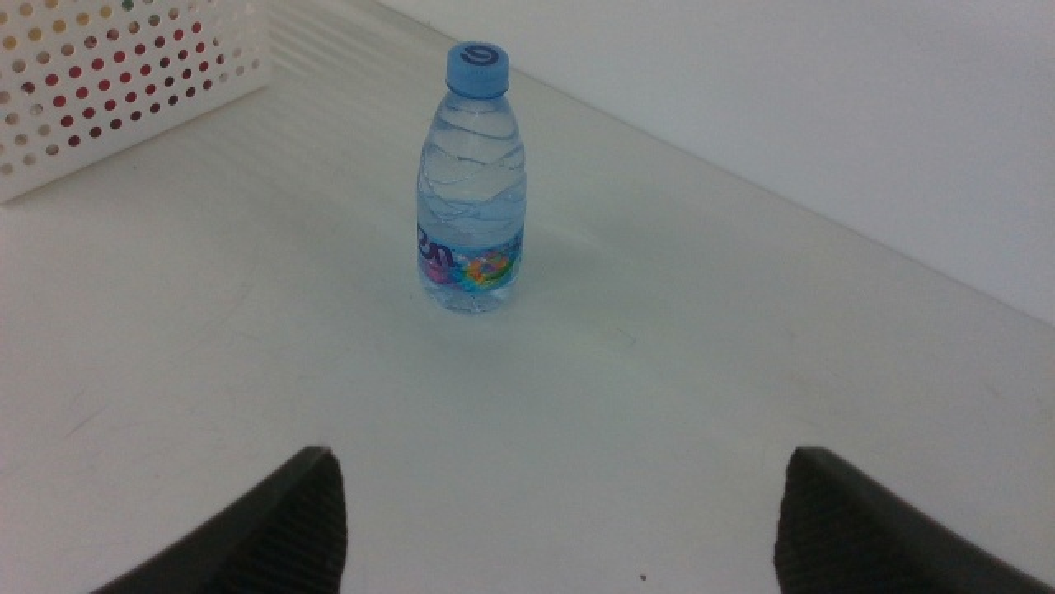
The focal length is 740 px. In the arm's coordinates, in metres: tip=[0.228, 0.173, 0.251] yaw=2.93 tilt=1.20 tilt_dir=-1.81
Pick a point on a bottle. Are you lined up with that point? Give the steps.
Bottle: at (473, 187)
Going straight down, the gripper lands: below the image
Error right in the image ~ -0.027 m
Error up in the image ~ 0.277 m
Image right, in the arm's axes = (cos(yaw), sin(yaw)) = (cos(2.93), sin(2.93)) = (-0.978, 0.210)
Image up, in the arm's axes = (-sin(yaw), cos(yaw)) = (-0.210, -0.978)
Move = error right * image right + error up * image up = -0.027 * (-0.978, 0.210) + 0.277 * (-0.210, -0.978) = (-0.032, -0.277) m
New position = tip + move = (0.228, 0.173) + (-0.032, -0.277) = (0.196, -0.104) m
Length of the move = sqrt((-0.032)**2 + (-0.277)**2) = 0.279 m
Lined up (within 0.02 m)? 0.279 >= 0.02, so no
